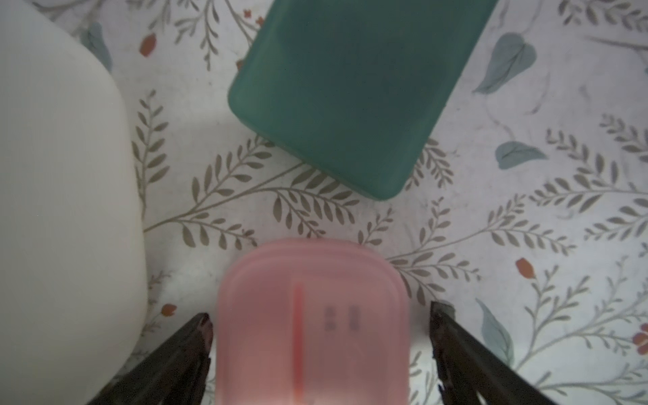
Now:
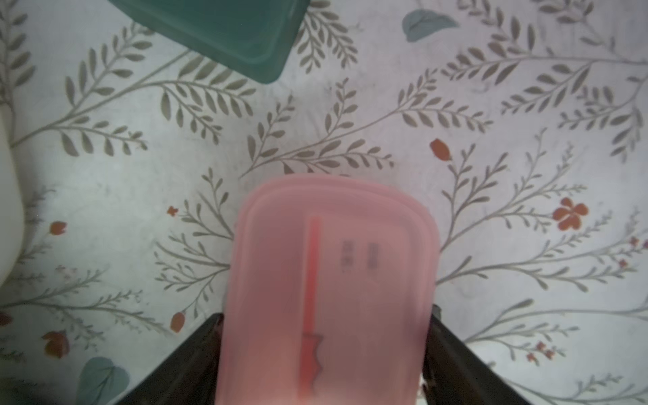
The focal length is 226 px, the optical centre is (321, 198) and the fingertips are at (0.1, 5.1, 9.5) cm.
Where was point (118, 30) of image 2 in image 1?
[243, 141]
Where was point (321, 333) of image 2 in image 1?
out of view
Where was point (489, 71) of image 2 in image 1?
[574, 200]
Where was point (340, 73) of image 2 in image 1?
[436, 192]
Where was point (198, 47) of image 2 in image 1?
[316, 165]
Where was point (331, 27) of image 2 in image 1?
[431, 152]
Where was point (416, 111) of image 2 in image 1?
[504, 231]
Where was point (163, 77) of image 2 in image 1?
[278, 184]
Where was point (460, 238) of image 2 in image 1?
[541, 353]
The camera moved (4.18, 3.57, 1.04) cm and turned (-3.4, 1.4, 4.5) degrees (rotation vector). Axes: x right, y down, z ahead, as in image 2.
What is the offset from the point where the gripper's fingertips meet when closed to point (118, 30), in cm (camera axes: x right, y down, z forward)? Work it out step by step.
Same point in image 1: (243, 141)
Lens distortion: small
Corrected for the turn = (243, 141) rotated by (3.4, -1.4, -4.5) degrees = (231, 133)
Shift in x = 231 - 118 = 113 px
Pixels from centre = 231 - 321 = -90 px
Depth = (focal length * move right - pixels from centre * move ahead) / shift = (226 * 4.18 - (-90) * 1.04) / 113 = (944.68 - (-93.6)) / 113 = 1038.28 / 113 = 9.2 cm
Right of the camera ≈ -8.3 cm
Down from the camera ≈ -6.4 cm
Offset = (right, down, depth) - fingertips = (-8.3, -6.4, 9.2) - (0.1, 5.1, 9.5) = (-8.4, -11.5, -0.3) cm
Would closing now pinch that exact spot? no
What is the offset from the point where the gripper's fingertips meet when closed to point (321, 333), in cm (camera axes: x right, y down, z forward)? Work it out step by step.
Same point in image 1: out of view, so can't triangulate
Depth by eye ≈ 7.9 cm
Right of the camera ≈ 0.0 cm
Down from the camera ≈ 4.4 cm
Offset = (right, down, depth) - fingertips = (0.0, 4.4, 7.9) - (0.1, 5.1, 9.5) = (-0.1, -0.7, -1.6) cm
Would closing now pinch that exact spot? maybe
